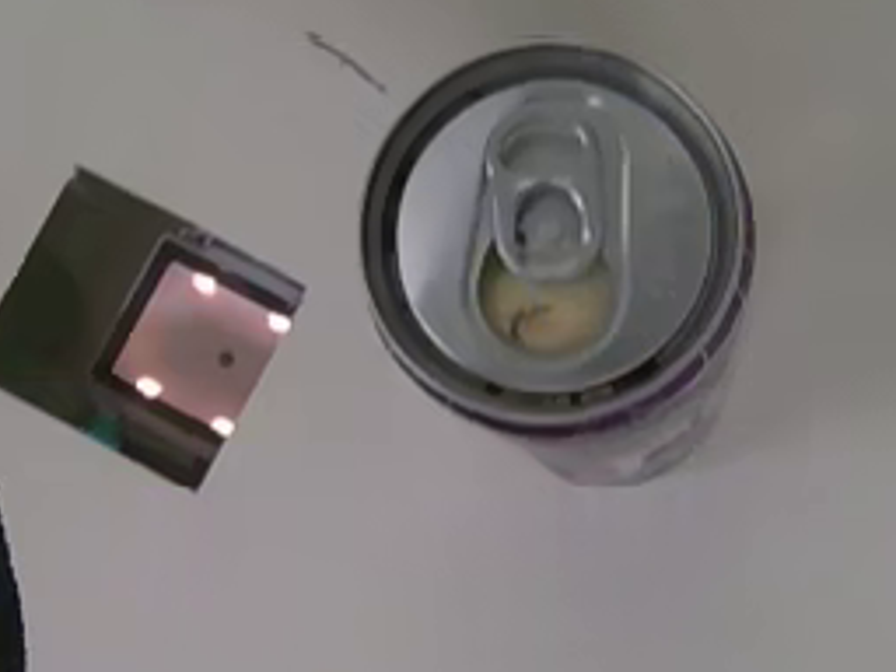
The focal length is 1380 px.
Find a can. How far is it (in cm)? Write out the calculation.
Position in the image: (558, 222)
Edges: (385, 142), (734, 349)
Apparent size = √((734 - 385)² + (349 - 142)²) = 406 px
Real size ≈ 6.0 cm
Depth = focal length · real size / apparent size = 1380 · 6.0 / 406 = 20.4 cm
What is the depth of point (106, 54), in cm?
35.3
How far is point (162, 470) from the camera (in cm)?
34.4
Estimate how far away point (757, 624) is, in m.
0.332
